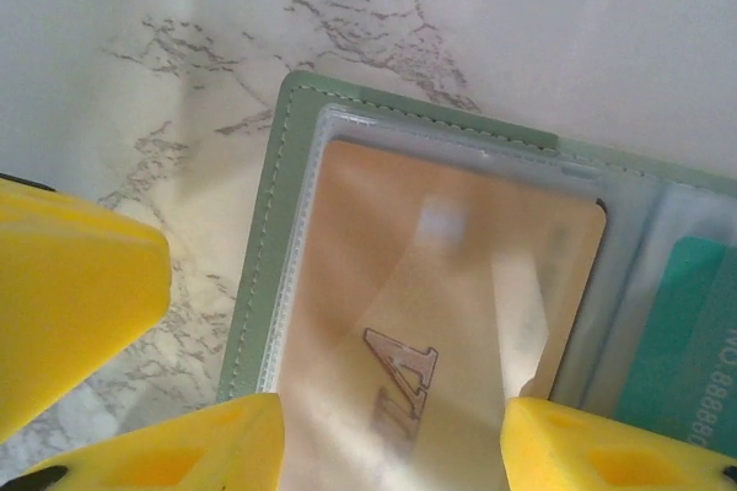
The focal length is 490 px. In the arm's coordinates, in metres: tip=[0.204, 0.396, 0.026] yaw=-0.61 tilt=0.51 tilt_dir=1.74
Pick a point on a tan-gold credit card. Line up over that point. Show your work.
Tan-gold credit card: at (430, 279)
Where the gripper would land: (406, 408)
Gap right in the picture ~ 0.006 m
Gap up in the picture ~ 0.027 m
Picture right, in the arm's axes = (cos(yaw), sin(yaw)) = (cos(-0.61), sin(-0.61)) = (0.820, -0.573)
Picture up, in the arm's axes = (-sin(yaw), cos(yaw)) = (0.573, 0.820)
Move = gap right * picture right + gap up * picture up = 0.006 * (0.820, -0.573) + 0.027 * (0.573, 0.820) = (0.020, 0.019) m
Target = tip + move = (0.204, 0.396) + (0.020, 0.019) = (0.224, 0.415) m
Length of the move = sqrt(0.020**2 + 0.019**2) = 0.028 m
Already lined up (within 0.02 m)? 0.028 >= 0.02, so no
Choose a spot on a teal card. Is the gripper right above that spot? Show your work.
Teal card: at (713, 339)
Where the gripper would land: (406, 408)
Gap right in the picture ~ 0.054 m
Gap up in the picture ~ 0.019 m
Picture right, in the arm's axes = (cos(yaw), sin(yaw)) = (cos(-0.61), sin(-0.61)) = (0.820, -0.573)
Picture up, in the arm's axes = (-sin(yaw), cos(yaw)) = (0.573, 0.820)
Move = gap right * picture right + gap up * picture up = 0.054 * (0.820, -0.573) + 0.019 * (0.573, 0.820) = (0.055, -0.015) m
Target = tip + move = (0.204, 0.396) + (0.055, -0.015) = (0.259, 0.381) m
Length of the move = sqrt(0.055**2 + (-0.015)**2) = 0.057 m
Lined up (within 0.02 m)? 0.057 >= 0.02, so no
